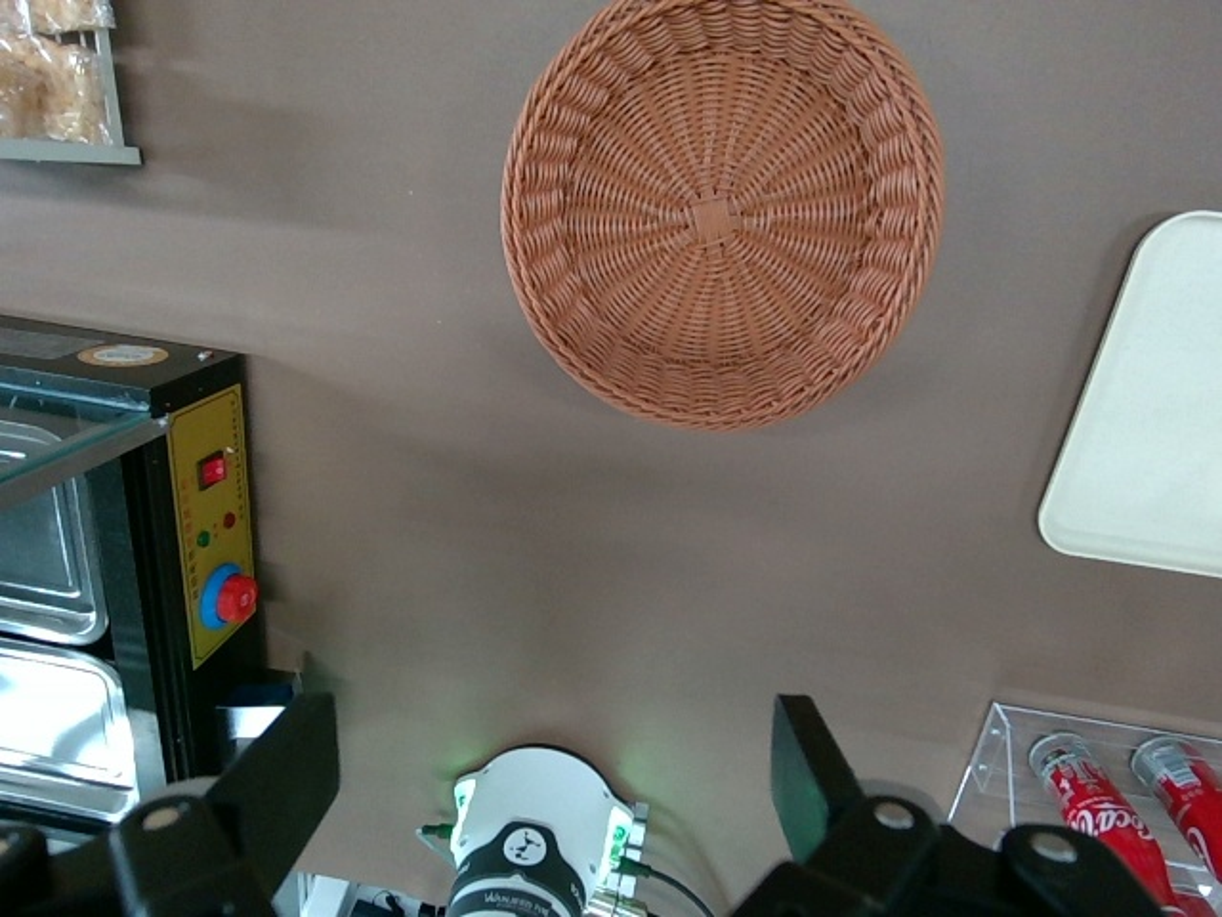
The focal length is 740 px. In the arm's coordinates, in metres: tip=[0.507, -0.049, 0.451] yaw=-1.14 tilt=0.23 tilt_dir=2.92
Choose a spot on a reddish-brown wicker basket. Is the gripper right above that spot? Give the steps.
Reddish-brown wicker basket: at (722, 199)
Spot straight below the gripper: (674, 346)
Error right in the picture ≈ 0.033 m
Error up in the picture ≈ 0.106 m
Picture right, in the arm's axes = (cos(yaw), sin(yaw)) = (cos(-1.14), sin(-1.14)) = (0.418, -0.909)
Picture up, in the arm's axes = (-sin(yaw), cos(yaw)) = (0.909, 0.418)
Move = error right × picture right + error up × picture up = 0.033 × (0.418, -0.909) + 0.106 × (0.909, 0.418) = (0.110, 0.014) m
Goal = tip + move = (0.507, -0.049) + (0.110, 0.014) = (0.617, -0.035) m
Distance to move = √(0.110² + 0.014²) = 0.111 m
Lined up (within 0.02 m)? 0.111 ≥ 0.02, so no
